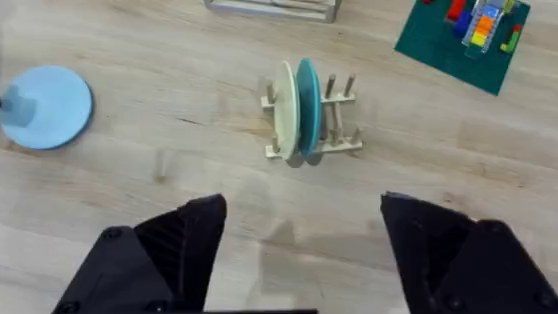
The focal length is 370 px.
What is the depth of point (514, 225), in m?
0.481
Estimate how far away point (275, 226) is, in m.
0.465
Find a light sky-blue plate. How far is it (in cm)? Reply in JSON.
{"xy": [44, 113], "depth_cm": 47.5}
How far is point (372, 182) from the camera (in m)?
0.483
